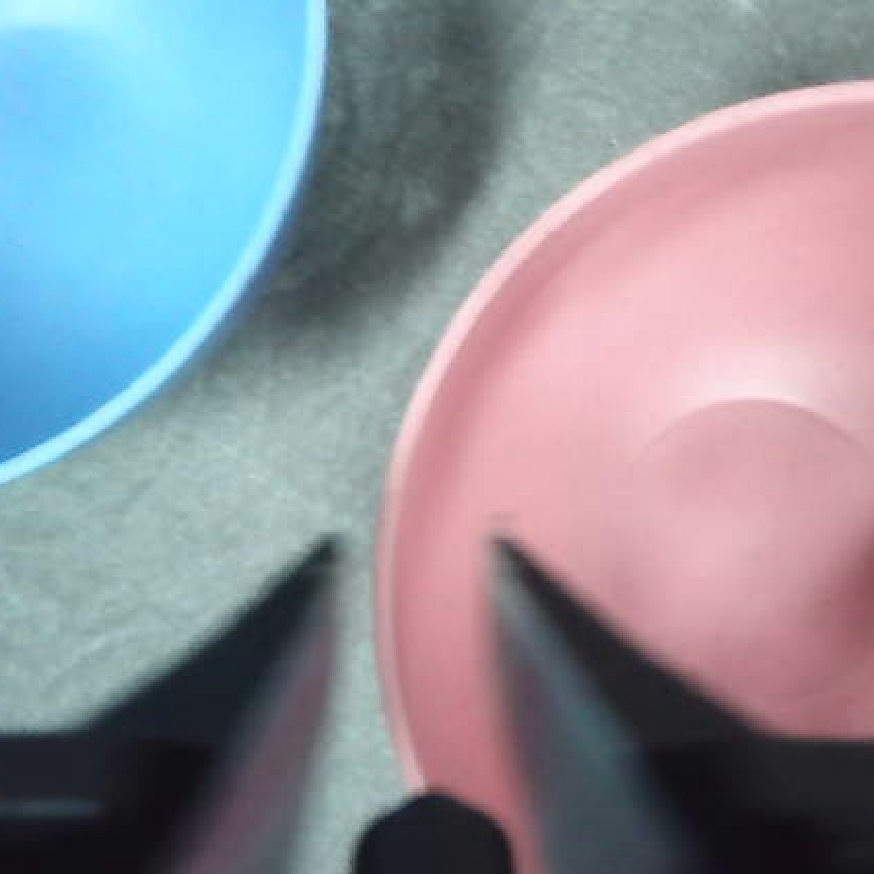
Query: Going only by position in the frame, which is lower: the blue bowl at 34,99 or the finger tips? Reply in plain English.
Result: In the frame, the finger tips appear lower than the blue bowl at 34,99.
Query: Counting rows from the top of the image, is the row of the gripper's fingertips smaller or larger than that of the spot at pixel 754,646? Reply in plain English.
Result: The row number is smaller for the gripper's fingertips.
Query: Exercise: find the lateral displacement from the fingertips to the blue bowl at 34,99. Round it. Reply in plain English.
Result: Approximately 8 centimeters to the left.
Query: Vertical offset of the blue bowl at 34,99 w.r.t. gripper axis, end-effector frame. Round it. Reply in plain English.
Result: Move 6 centimeters up.
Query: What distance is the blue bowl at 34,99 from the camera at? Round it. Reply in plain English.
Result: 20 centimeters from the camera.
